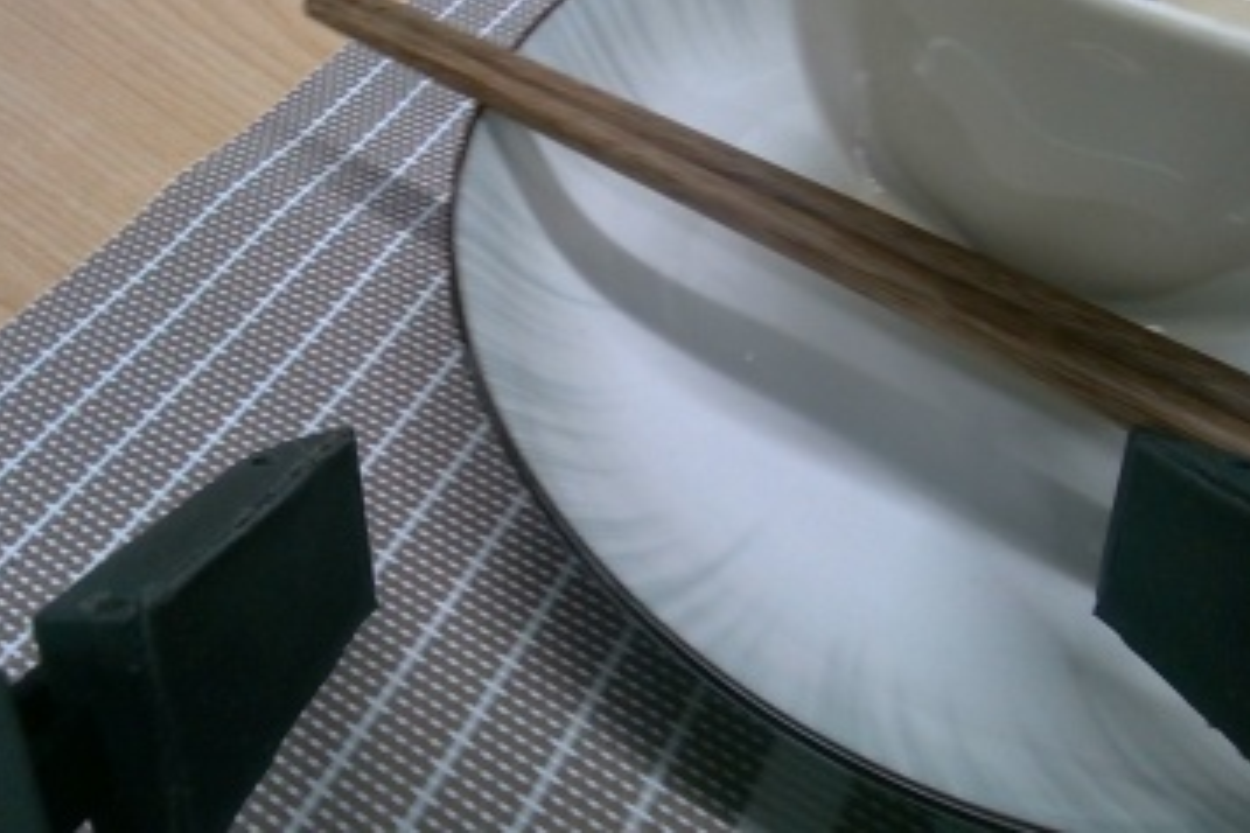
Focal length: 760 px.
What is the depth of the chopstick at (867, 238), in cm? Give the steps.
True size: about 1.1 cm
Opposite edges: (847, 284), (879, 211)
Apparent size = sqrt((879 - 847)^2 + (284 - 211)^2) = 80 px
Depth = focal length * true size / apparent size = 760 * 1.1 / 80 = 10.5 cm
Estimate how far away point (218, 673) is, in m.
0.062
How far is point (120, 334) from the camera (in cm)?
13.7
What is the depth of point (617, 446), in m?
0.110
